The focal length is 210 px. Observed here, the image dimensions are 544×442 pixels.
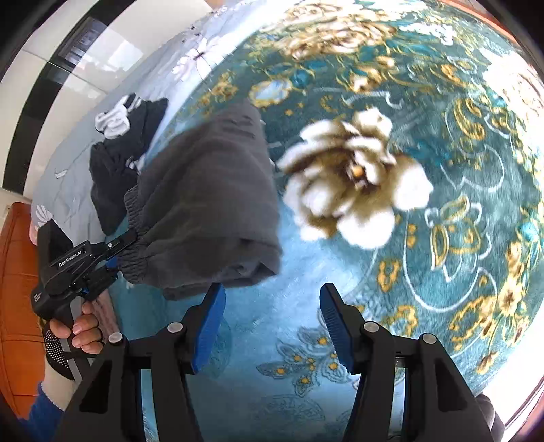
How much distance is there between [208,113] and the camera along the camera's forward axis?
0.34 metres

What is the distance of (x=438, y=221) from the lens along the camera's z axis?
0.14 meters

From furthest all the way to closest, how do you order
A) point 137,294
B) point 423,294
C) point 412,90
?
point 137,294 > point 412,90 > point 423,294

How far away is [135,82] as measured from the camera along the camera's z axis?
57.9cm

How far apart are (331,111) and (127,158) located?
44.1 cm

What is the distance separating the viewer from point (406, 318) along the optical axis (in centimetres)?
14.5

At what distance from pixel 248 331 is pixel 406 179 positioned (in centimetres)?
22.9

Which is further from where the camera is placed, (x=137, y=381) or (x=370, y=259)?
(x=370, y=259)

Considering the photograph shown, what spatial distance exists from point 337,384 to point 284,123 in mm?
310

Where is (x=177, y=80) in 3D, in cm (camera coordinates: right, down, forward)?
(-24.4, -39.8, 39.3)

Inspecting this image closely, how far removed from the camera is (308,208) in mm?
210

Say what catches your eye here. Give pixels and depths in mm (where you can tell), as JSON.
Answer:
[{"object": "grey sweatpants", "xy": [207, 204]}, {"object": "pale grey sheet", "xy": [65, 177]}, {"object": "black garment", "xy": [119, 163], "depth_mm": 367}, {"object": "teal floral blanket", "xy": [442, 170], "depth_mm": 147}]

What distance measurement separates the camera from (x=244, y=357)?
0.680 ft

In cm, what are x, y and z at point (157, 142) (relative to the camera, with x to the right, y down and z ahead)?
(-27.7, -22.0, 41.8)

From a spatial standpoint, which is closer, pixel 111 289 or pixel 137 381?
pixel 137 381

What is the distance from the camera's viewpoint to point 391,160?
0.578 feet

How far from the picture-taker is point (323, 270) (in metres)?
0.19

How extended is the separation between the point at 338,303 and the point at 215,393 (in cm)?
24.3
